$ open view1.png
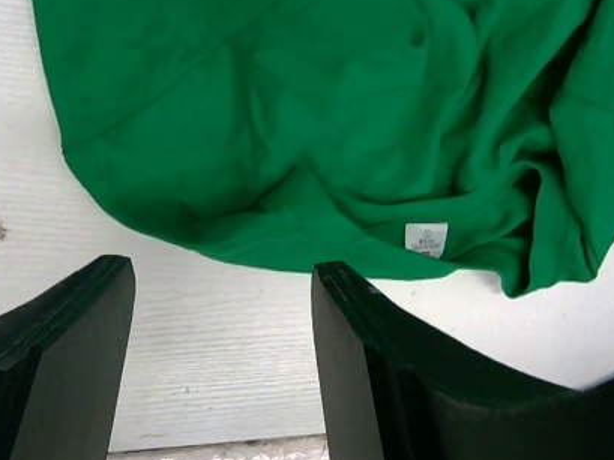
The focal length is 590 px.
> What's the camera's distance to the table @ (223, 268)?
About 31.8 cm
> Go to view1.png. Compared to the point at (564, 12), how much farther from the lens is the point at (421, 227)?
About 5.9 cm
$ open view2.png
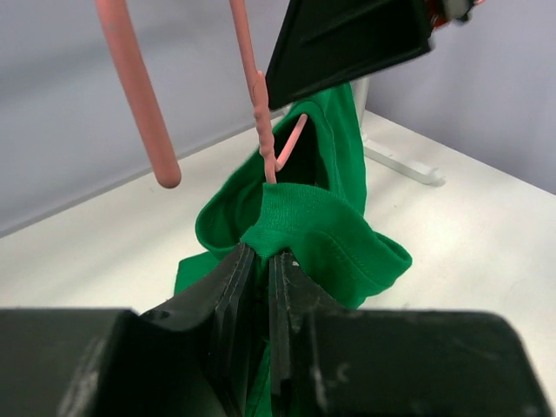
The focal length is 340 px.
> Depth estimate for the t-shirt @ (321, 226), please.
About 15.1 cm
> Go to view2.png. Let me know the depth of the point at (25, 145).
About 48.5 cm
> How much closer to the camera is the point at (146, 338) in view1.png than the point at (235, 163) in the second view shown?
32.4 cm
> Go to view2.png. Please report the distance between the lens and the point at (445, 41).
About 66.2 cm
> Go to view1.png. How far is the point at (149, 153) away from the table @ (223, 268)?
About 8.0 cm
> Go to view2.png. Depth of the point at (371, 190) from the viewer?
About 59.3 cm
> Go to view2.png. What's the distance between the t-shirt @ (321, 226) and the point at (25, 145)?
About 51.8 cm
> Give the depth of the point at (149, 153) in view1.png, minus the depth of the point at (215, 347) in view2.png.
20.5 cm
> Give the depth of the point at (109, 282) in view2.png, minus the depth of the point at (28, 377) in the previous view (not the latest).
36.3 cm
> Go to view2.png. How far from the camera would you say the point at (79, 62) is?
About 47.8 cm
